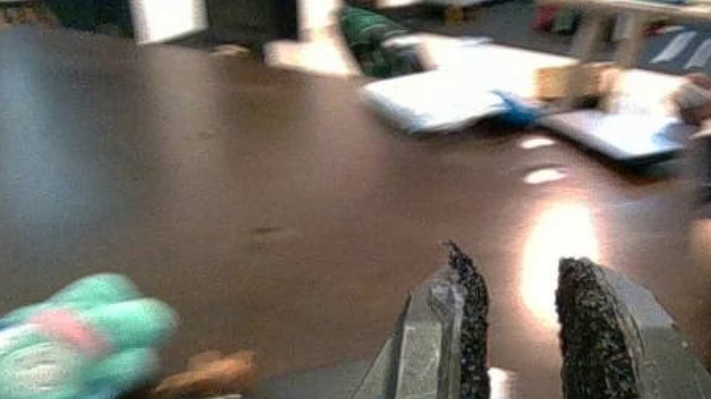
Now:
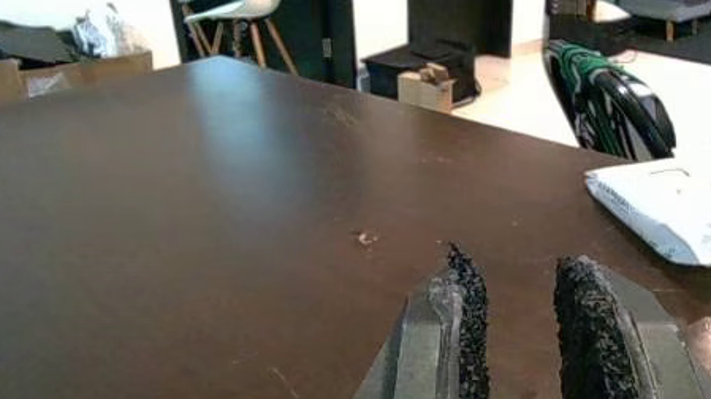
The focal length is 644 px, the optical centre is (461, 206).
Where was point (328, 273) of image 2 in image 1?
[180, 160]
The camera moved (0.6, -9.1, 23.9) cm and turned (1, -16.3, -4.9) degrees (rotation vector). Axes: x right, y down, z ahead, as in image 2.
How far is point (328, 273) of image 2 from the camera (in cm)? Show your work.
Same point in image 1: (180, 160)
Lens distortion: small
Corrected for the turn = (180, 160) rotated by (-1, 16.3, 4.9) degrees = (383, 160)
Disparity in y = 160 - 273 = -113 px
Pixels from centre = 160 - 206 = -46 px
Depth = (focal length * move down - pixels from centre * move ahead) / disparity = (644 * (-9.1) - (-46) * 23.9) / (-113) = (-5860.4 - (-1099.4)) / (-113) = -4761 / (-113) = 42.1 cm
